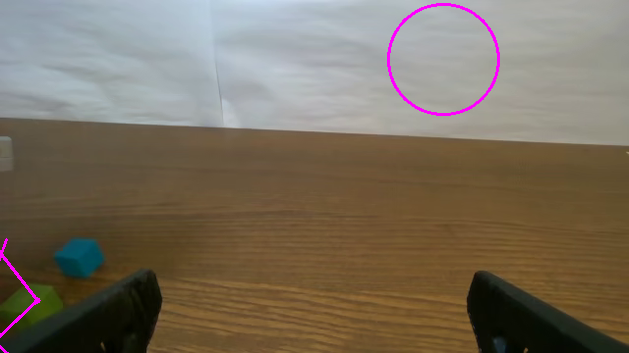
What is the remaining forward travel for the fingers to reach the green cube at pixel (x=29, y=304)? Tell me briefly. 10.2 cm from the fingertips.
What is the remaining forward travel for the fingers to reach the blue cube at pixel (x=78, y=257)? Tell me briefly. Around 15.8 cm to go.
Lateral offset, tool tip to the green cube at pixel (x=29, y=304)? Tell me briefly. For the green cube at pixel (x=29, y=304): 23.1 cm left.
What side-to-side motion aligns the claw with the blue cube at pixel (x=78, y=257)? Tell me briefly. Roughly 22.8 cm left for the blue cube at pixel (x=78, y=257).
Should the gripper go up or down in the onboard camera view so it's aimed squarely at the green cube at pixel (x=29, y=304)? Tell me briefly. Move down in the image.
